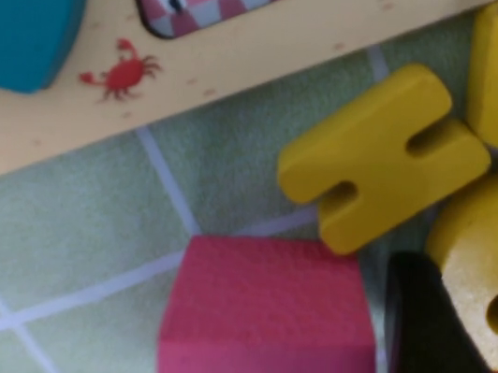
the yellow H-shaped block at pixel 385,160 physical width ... 3.0 centimetres
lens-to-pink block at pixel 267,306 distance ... 9.7 centimetres
